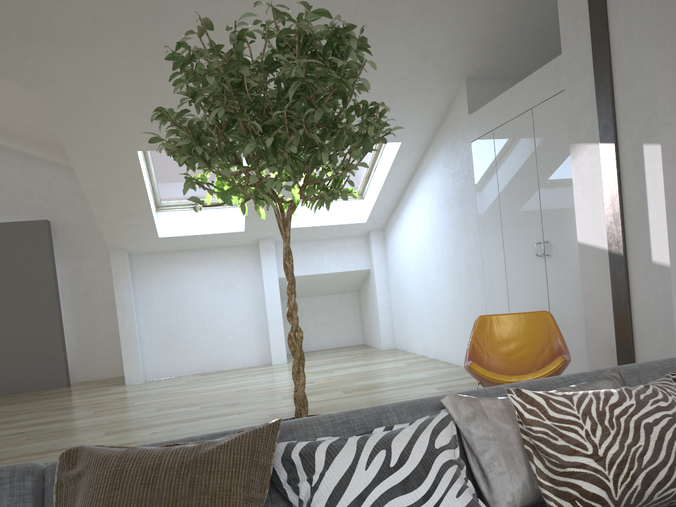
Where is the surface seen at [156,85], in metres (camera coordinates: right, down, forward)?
(-1.50, -1.38, 5.13)

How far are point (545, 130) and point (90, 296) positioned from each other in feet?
21.8

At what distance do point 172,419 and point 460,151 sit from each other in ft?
12.1

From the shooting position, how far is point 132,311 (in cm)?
762

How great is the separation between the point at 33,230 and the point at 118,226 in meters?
1.75

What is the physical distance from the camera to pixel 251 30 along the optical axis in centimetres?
195

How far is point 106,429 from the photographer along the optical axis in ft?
16.5

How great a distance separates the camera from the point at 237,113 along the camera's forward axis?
5.95ft

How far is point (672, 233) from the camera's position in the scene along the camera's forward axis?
3.10 metres

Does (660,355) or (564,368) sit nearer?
(660,355)

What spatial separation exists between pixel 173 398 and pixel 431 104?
13.2 feet

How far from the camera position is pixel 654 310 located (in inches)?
127

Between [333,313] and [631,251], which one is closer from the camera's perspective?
[631,251]

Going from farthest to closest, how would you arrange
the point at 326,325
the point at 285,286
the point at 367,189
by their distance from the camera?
the point at 326,325 > the point at 285,286 > the point at 367,189

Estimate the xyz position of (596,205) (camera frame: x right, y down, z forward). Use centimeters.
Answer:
(164, -31, 366)

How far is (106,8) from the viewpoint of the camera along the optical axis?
4374 mm

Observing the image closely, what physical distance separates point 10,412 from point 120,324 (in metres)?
1.57

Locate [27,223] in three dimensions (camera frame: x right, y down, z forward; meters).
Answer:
(-4.07, -0.38, 8.08)

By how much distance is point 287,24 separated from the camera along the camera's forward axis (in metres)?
4.74

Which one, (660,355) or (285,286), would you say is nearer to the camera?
(660,355)

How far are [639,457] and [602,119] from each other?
8.83 feet

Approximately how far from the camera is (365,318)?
29.6 feet

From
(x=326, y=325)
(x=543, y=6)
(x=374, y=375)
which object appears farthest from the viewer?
(x=326, y=325)
